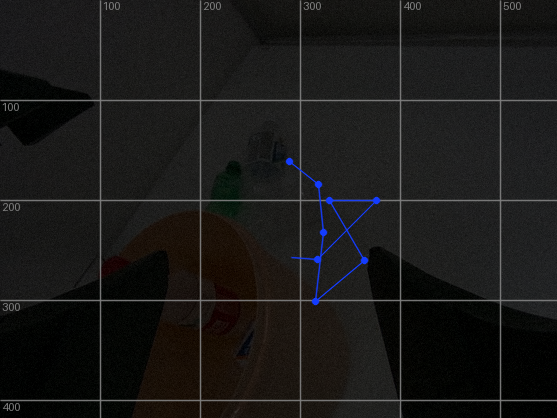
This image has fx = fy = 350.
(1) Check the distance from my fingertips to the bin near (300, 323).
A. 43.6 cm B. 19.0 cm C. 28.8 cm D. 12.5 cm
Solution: B
